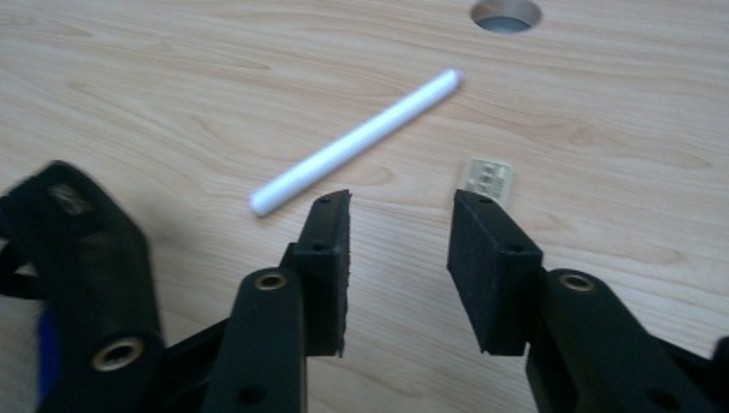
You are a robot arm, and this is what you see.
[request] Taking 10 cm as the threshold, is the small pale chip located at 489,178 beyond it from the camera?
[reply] yes
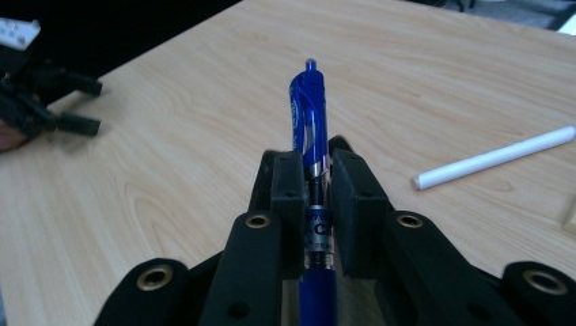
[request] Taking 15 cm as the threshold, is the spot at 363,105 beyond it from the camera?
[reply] yes
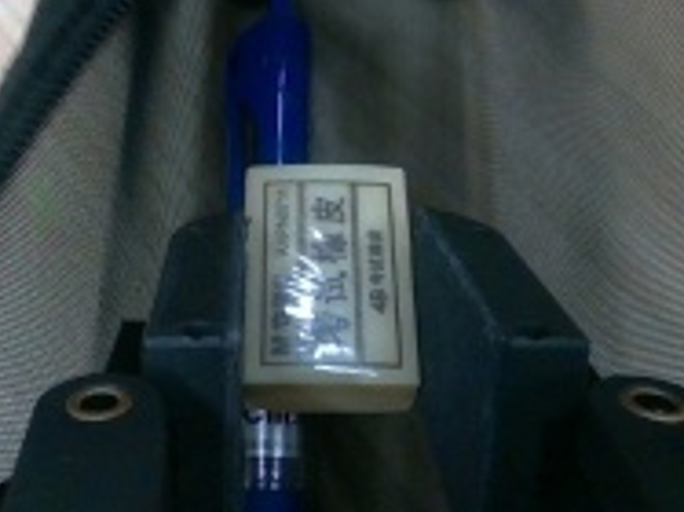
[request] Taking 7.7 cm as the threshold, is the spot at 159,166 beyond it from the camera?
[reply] yes
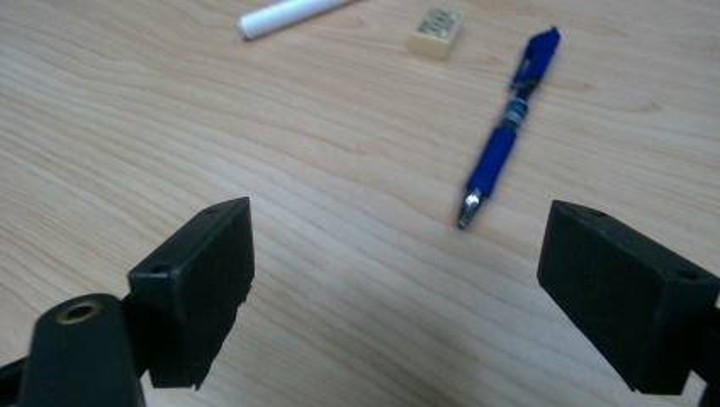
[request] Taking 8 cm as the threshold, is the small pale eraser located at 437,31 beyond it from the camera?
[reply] yes
